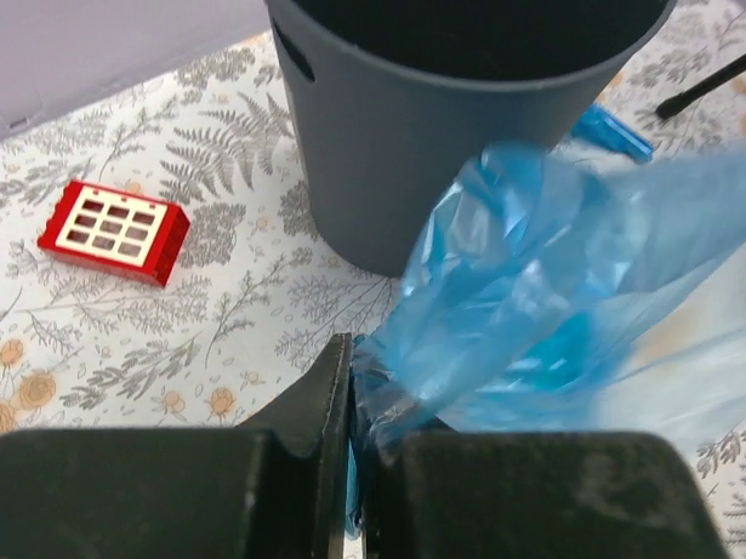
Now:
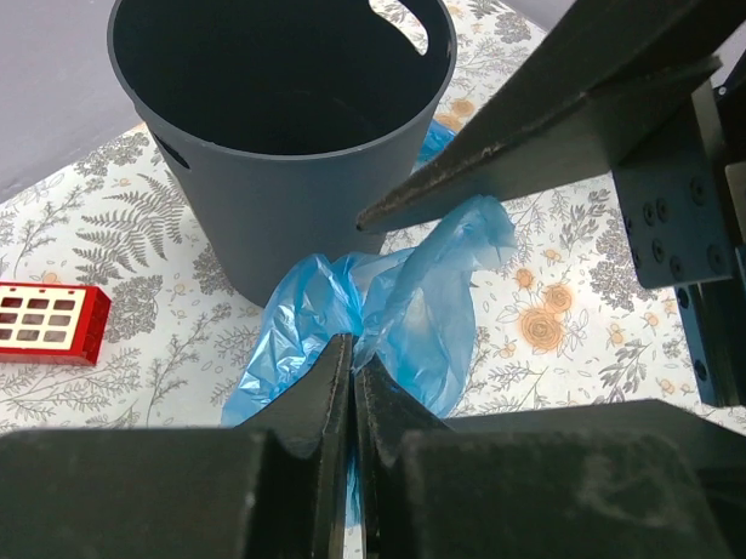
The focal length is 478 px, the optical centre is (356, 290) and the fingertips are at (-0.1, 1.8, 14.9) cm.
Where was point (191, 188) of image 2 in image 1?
[308, 108]
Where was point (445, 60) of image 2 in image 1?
[659, 4]
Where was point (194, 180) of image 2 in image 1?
[316, 97]
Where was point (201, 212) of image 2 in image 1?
[312, 140]
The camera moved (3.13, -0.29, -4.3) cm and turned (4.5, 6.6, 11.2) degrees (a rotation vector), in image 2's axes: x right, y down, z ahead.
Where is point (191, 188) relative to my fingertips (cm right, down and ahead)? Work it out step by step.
Same point in image 1: (308, 108)
Lens distortion: small
With the camera's turn undone = (308, 108) rotated by (-4.5, -6.6, -11.2) degrees = (223, 164)
Parallax in x = 223 - 191 = 32 px
Pixels from centre = 223 - 356 = -133 px
Depth = (focal length · move right - pixels from centre · move ahead) / parallax = (478 · 3.13 - (-133) · (-4.3)) / 32 = (1496.14 - 571.9) / 32 = 924.24 / 32 = 28.9 cm
Right of the camera = (x - centre x) · depth / focal length = (191 - 356) · 28.9 / 478 = -10.0 cm
Down from the camera = (y - centre y) · depth / focal length = (188 - 290) · 28.9 / 478 = -6.2 cm
Offset = (right, down, depth) - fingertips = (-10.0, -6.2, 28.9) - (-0.1, 1.8, 14.9) = (-9.9, -8.0, 14.0) cm
Between the fingers? no
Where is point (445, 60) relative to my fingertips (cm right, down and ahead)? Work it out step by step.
Same point in image 1: (659, 4)
Lens distortion: small
With the camera's turn undone = (659, 4) rotated by (-4.5, -6.6, -11.2) degrees = (526, 24)
Parallax in x = 526 - 445 = 81 px
Pixels from centre = 526 - 356 = 170 px
Depth = (focal length · move right - pixels from centre · move ahead) / parallax = (478 · 3.13 - 170 · (-4.3)) / 81 = (1496.14 - (-731)) / 81 = 2227.14 / 81 = 27.5 cm
Right of the camera ≈ 5.2 cm
Down from the camera ≈ -13.4 cm
Offset = (right, down, depth) - fingertips = (5.2, -13.4, 27.5) - (-0.1, 1.8, 14.9) = (5.3, -15.2, 12.6) cm
Between the fingers? no
